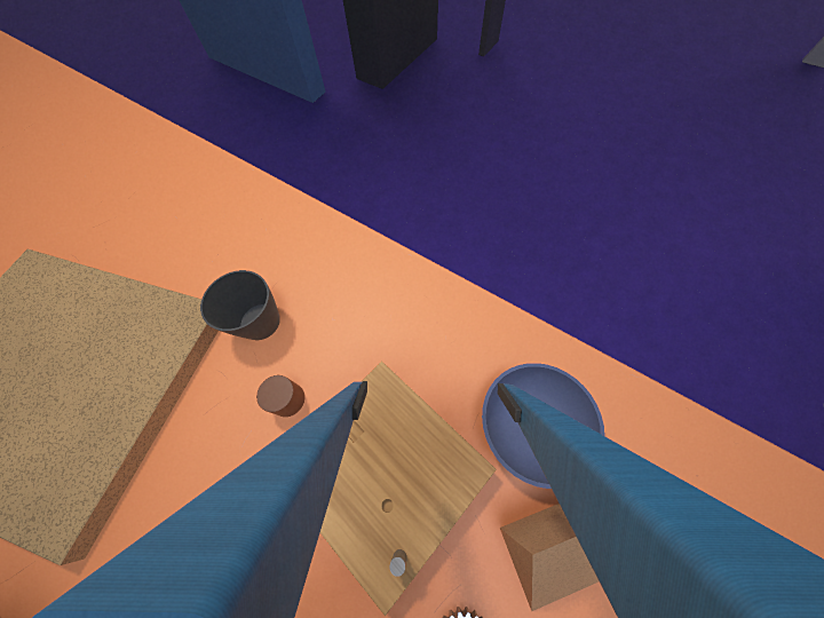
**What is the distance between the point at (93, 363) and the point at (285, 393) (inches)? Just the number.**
7.2

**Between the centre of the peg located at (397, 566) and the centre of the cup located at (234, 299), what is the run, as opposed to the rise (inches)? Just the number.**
9.2

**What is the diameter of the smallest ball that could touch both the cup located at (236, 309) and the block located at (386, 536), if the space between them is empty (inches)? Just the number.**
3.8

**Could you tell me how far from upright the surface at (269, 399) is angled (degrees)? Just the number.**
90

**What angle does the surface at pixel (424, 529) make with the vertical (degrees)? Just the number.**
90

